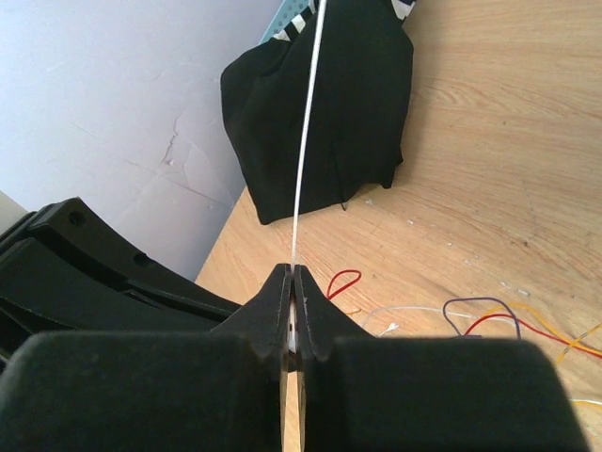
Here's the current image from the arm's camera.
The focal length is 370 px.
Query: please estimate depth for the spot at (511,140)
1) 34.8 cm
2) 18.8 cm
3) 10.1 cm
Result: 1
Query: please estimate depth for the spot at (185,316)
1) 139.1 cm
2) 32.9 cm
3) 16.0 cm
4) 67.6 cm
Result: 3
Query: please estimate depth for the spot at (73,203)
1) 7.8 cm
2) 3.7 cm
3) 16.4 cm
Result: 3
Query: please estimate depth for the spot at (169,46)
1) 22.7 cm
2) 92.9 cm
3) 36.3 cm
4) 58.1 cm
Result: 4
